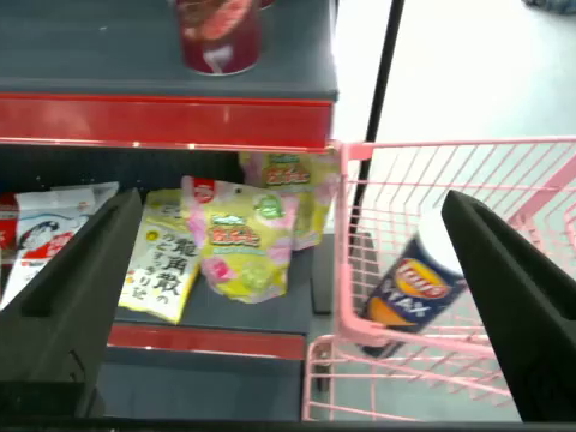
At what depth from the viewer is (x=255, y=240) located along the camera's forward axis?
0.564m

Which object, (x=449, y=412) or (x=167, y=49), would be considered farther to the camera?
(x=449, y=412)

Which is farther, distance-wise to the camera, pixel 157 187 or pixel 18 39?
pixel 157 187

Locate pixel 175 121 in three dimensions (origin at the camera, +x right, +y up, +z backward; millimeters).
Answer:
(-91, 75, -310)

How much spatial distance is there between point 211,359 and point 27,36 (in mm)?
800

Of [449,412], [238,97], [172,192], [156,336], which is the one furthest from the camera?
[449,412]

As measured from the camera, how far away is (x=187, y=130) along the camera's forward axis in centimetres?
31.3

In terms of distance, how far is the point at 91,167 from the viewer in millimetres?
750

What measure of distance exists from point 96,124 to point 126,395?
0.815 meters

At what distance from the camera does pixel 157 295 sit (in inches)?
24.59

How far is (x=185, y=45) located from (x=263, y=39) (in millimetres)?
83

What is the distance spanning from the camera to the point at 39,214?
0.686 meters

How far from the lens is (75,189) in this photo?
753mm

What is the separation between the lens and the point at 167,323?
0.615 metres

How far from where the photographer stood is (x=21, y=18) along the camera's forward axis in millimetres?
408

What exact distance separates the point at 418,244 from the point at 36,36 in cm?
42.2

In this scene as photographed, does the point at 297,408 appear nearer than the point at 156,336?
No

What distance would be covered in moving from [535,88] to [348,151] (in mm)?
1864

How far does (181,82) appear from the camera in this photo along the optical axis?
0.309m

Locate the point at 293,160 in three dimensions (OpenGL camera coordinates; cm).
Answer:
(0.7, 9.0, -64.7)

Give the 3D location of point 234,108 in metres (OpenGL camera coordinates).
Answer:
(-0.043, 0.084, -0.305)

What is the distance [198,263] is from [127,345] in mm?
175

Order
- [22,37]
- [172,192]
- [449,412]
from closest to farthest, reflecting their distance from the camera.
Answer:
[22,37], [172,192], [449,412]
